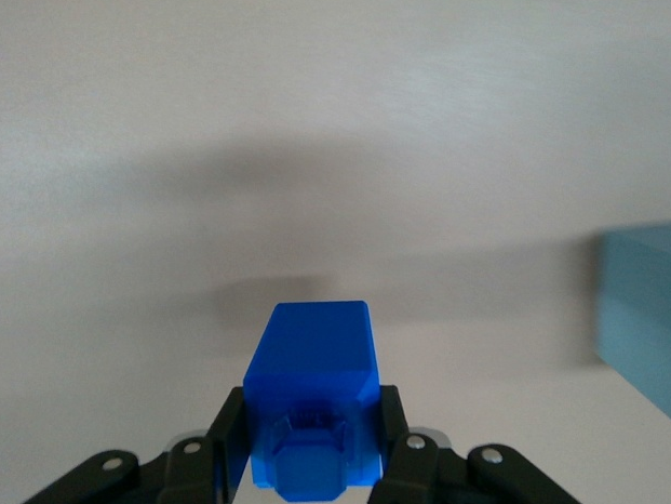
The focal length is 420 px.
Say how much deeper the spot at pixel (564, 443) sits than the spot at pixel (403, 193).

1.8 inches

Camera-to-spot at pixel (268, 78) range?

9.6 inches

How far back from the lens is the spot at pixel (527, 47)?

9.3 inches

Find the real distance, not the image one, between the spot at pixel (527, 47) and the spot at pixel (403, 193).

4.3 inches

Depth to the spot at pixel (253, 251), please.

10.7 inches

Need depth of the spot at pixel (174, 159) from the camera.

10.2 inches

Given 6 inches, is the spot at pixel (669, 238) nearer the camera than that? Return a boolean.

false

